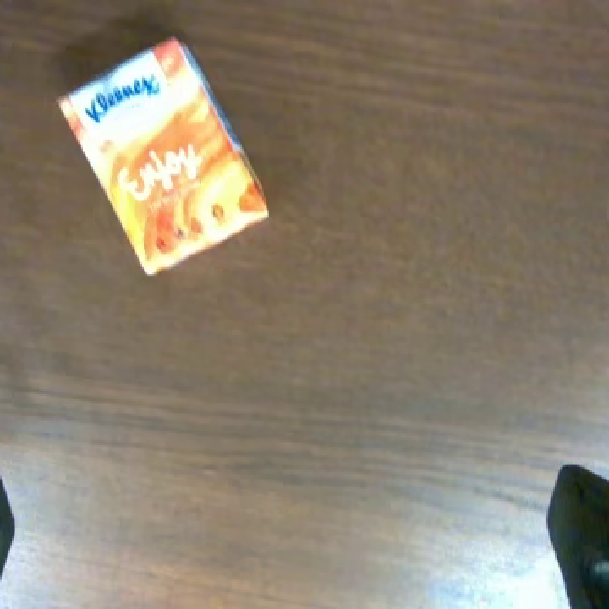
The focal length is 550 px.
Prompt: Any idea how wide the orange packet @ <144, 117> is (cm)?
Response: About 5.3 centimeters.

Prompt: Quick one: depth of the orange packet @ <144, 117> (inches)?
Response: About 8.1 inches.

